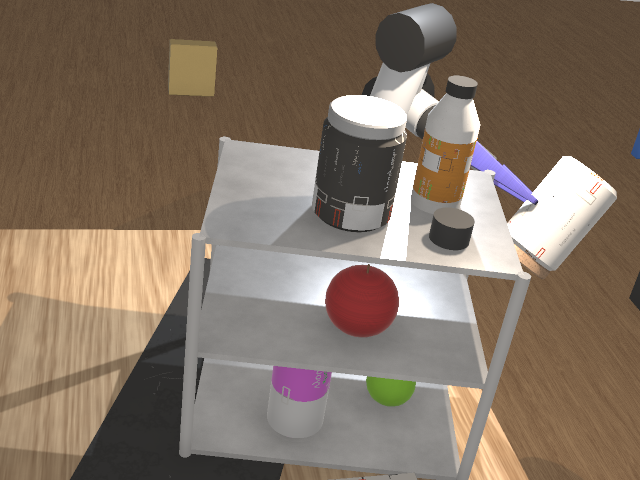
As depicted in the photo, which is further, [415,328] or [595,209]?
[595,209]

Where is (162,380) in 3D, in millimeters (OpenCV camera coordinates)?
(-194, 173, 1054)

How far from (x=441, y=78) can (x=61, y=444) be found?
3319 mm

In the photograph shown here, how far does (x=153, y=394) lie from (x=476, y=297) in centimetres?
157.7

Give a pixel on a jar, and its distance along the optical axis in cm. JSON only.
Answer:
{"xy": [359, 163], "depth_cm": 80.7}

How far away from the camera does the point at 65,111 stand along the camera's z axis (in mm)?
3170

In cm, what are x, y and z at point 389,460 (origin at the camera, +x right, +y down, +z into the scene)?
(8.0, 25.2, 97.9)

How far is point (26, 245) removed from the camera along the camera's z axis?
126.5 centimetres

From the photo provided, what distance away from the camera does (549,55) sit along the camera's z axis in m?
4.515

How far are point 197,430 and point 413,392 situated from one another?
10.42 inches

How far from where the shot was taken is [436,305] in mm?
1009

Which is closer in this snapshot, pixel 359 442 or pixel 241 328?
pixel 241 328

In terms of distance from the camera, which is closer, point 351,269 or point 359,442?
point 351,269

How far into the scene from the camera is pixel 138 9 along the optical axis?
14.065ft

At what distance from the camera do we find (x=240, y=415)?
1.009 metres

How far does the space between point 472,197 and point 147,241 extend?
57.0 cm

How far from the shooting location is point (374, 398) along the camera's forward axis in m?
1.041

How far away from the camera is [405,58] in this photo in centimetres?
113.1
